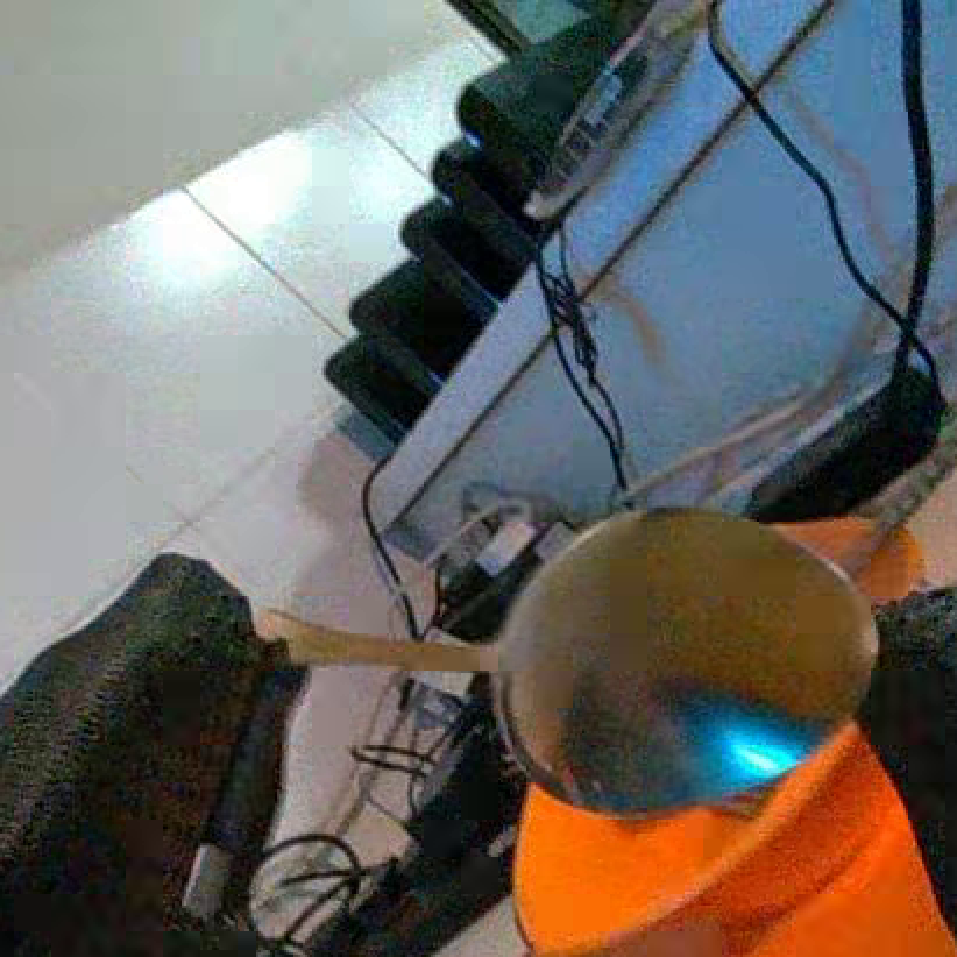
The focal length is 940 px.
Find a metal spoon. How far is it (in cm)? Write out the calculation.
Pixel: (688, 657)
Edges: (550, 560), (621, 815)
Span in the image = sqrt((621 - 550)^2 + (815 - 560)^2) = 265 px
Physical span: about 2.9 cm
Distance from the camera = focal length * physical span / span in the image = 940 * 2.9 / 265 = 10.3 cm
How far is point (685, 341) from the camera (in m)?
0.578
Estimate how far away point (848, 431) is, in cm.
52.5
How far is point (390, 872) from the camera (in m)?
0.603
